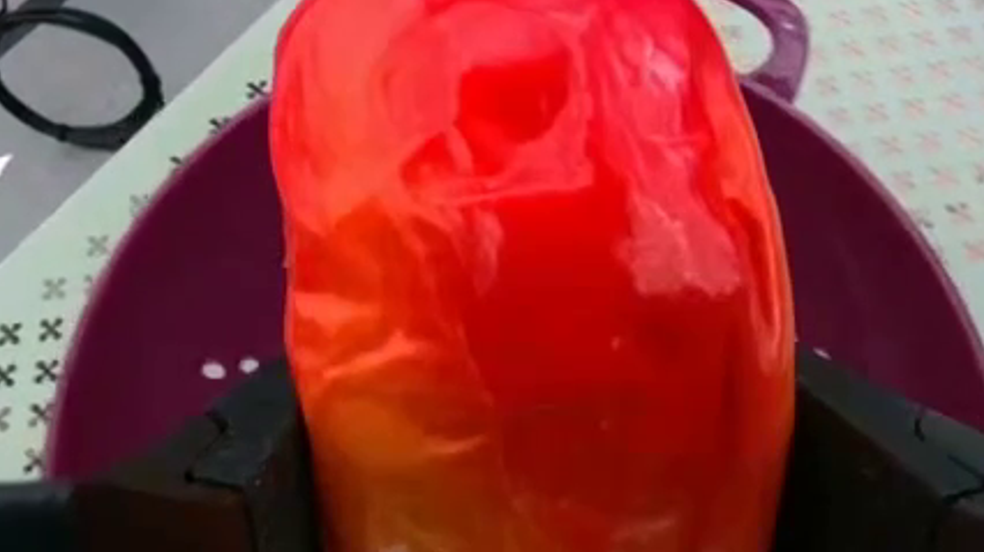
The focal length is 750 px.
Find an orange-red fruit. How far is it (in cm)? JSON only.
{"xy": [532, 252], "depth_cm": 6.5}
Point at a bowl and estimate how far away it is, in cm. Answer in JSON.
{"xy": [890, 282], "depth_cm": 13.3}
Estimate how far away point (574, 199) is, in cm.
6.6
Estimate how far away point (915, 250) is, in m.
0.13
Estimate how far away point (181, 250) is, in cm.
13.8
